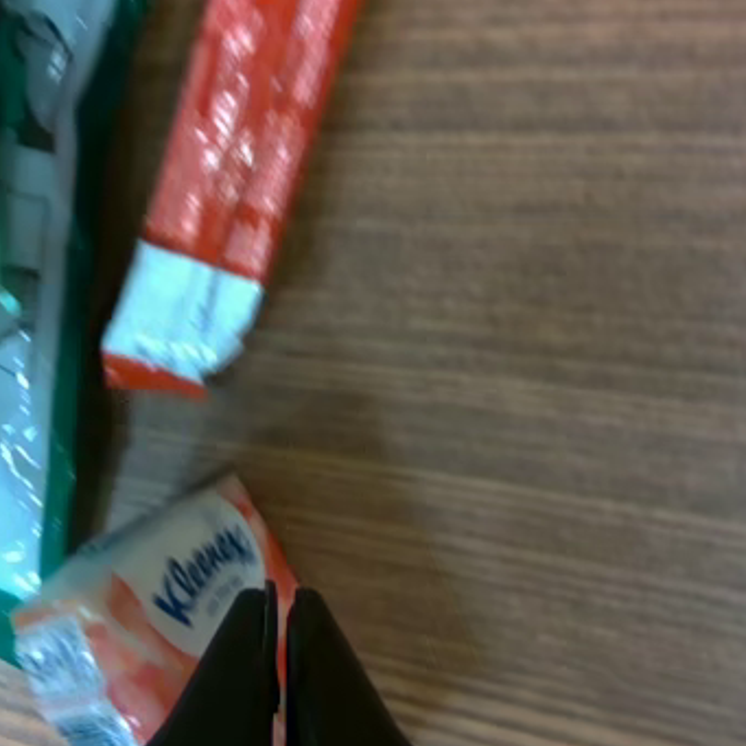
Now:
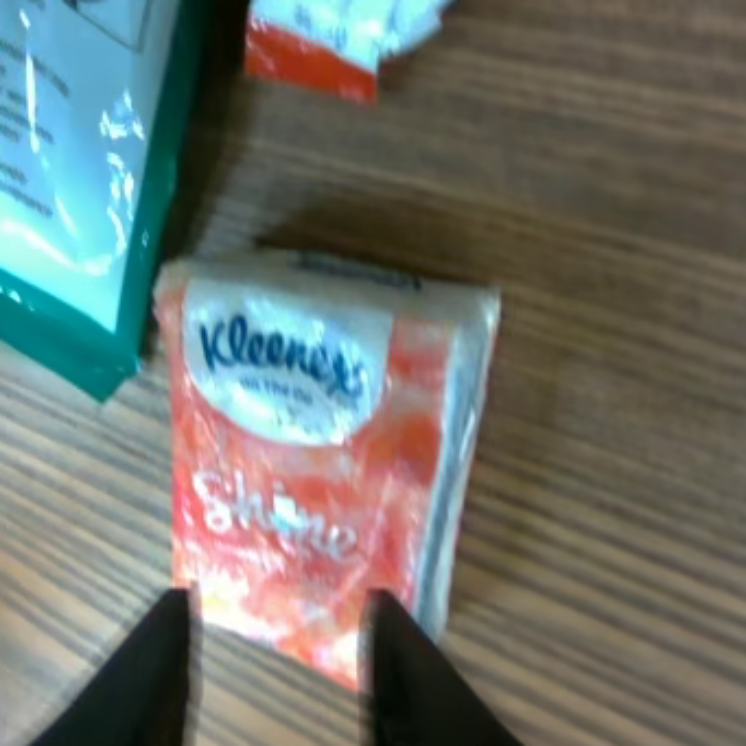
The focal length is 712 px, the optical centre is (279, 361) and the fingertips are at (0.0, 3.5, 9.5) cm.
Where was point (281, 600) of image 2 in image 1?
out of view
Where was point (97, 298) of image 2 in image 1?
[18, 579]
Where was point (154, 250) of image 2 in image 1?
[64, 528]
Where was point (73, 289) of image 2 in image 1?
out of view
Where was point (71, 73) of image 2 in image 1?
out of view
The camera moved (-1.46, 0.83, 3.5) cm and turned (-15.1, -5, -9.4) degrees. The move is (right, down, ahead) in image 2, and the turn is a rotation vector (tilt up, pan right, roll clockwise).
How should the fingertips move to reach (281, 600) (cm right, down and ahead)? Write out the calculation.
Same point in image 1: out of view, so can't triangulate
Estimated depth ≈ 13.3 cm
Right of the camera = (x - centre x) * depth / focal length = (281 - 279) * 13.3 / 712 = 0.0 cm
Down from the camera = (y - centre y) * depth / focal length = (600 - 361) * 13.3 / 712 = 4.5 cm
From the fingertips = (right, down, depth) - fingertips = (0.0, 4.5, 13.3) - (0.0, 3.5, 9.5) = (0.0, 1.0, 3.8) cm
If I closed now, would that point be between the fingertips? no
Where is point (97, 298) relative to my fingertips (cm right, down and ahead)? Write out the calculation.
Same point in image 1: (18, 579)
Lens distortion: small
With the camera's turn undone = (18, 579) rotated by (15.1, 5, 9.4) degrees = (79, 345)
Shift in y = 345 - 298 = 47 px
Pixels from centre = 345 - 361 = -16 px
Depth = (focal length * move down - pixels from centre * move ahead) / shift = (712 * 0.83 - (-16) * 3.5) / 47 = (590.96 - (-56)) / 47 = 646.96 / 47 = 13.8 cm
Right of the camera = (x - centre x) * depth / focal length = (97 - 279) * 13.8 / 712 = -3.5 cm
Down from the camera = (y - centre y) * depth / focal length = (298 - 361) * 13.8 / 712 = -1.2 cm
From the fingertips = (right, down, depth) - fingertips = (-3.5, -1.2, 13.8) - (0.0, 3.5, 9.5) = (-3.5, -4.7, 4.3) cm
If I closed now, would that point be between the fingertips? no
